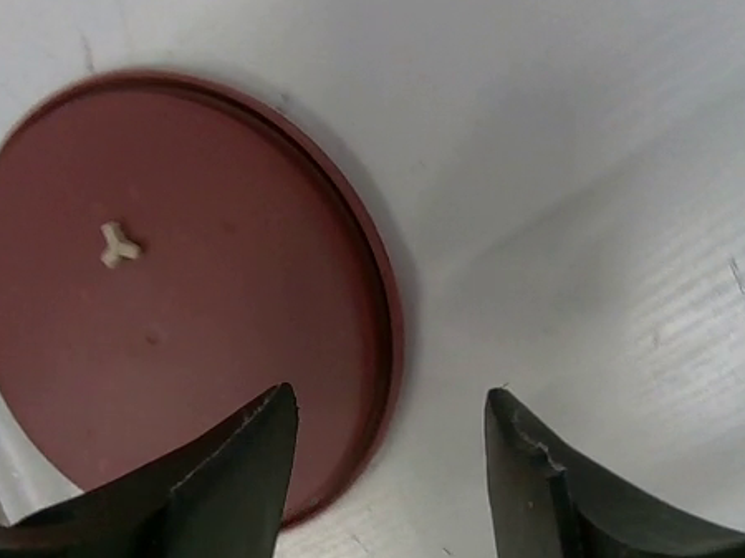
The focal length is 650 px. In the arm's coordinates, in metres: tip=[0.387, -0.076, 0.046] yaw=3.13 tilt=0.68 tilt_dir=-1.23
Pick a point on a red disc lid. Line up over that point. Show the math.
Red disc lid: pixel (177, 260)
Spot straight below the gripper: (425, 364)
Gap right in the image ≈ -0.066 m
Gap up in the image ≈ 0.027 m
Image right, in the arm's axes = (cos(yaw), sin(yaw)) = (cos(3.13), sin(3.13)) = (-1.000, 0.012)
Image up, in the arm's axes = (-sin(yaw), cos(yaw)) = (-0.012, -1.000)
Move = gap right × image right + gap up × image up = -0.066 × (-1.000, 0.012) + 0.027 × (-0.012, -1.000) = (0.066, -0.028) m
Goal = tip + move = (0.387, -0.076) + (0.066, -0.028) = (0.453, -0.104) m
Distance to move = √(0.066² + (-0.028)²) = 0.072 m
Lined up already (within 0.02 m)? 0.072 ≥ 0.02, so no
